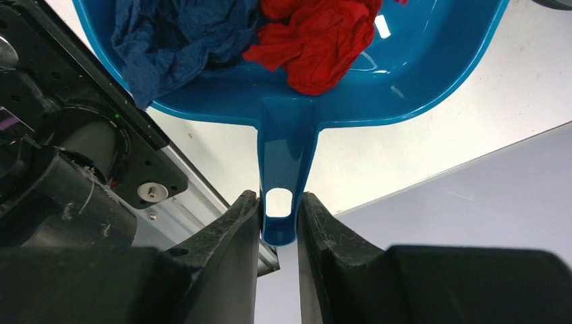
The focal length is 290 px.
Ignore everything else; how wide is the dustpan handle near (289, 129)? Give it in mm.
19 millimetres
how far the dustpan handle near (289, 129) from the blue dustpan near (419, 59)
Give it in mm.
53 millimetres
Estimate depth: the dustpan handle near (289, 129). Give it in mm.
105 millimetres
